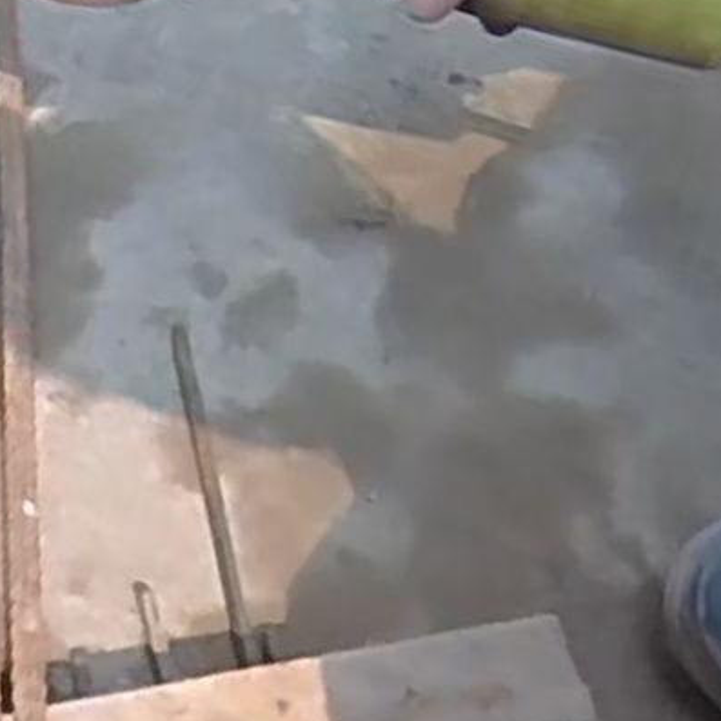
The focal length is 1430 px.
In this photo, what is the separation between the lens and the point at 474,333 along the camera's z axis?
2.440ft

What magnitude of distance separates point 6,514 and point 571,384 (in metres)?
0.301

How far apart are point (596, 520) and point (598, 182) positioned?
0.216 metres

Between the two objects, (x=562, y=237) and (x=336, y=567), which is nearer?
(x=336, y=567)

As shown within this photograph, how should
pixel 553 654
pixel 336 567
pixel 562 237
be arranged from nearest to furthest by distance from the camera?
pixel 553 654 < pixel 336 567 < pixel 562 237

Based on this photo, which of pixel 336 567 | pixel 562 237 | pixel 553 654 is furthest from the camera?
pixel 562 237

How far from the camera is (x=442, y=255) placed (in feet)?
2.539

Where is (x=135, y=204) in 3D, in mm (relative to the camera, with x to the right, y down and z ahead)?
(-121, -84, 760)

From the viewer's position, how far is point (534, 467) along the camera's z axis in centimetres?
70.6

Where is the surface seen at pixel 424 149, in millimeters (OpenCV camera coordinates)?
(36, -122, 831)

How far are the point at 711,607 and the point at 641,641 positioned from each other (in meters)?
0.050

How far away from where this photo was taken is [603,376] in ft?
2.417

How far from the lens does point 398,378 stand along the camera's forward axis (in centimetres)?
72.5

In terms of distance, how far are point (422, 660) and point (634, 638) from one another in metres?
0.112

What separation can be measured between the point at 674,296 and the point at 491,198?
113 mm

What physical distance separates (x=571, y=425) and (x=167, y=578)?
0.216 meters

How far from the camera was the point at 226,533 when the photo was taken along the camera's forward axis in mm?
661

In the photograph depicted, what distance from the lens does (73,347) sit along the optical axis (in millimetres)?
708

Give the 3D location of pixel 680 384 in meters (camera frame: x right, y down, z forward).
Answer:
(0.162, 0.012, 0.746)

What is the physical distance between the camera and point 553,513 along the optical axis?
693mm

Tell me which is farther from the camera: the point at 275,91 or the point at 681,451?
the point at 275,91

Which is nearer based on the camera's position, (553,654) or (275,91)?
(553,654)

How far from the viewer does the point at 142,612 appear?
636 millimetres
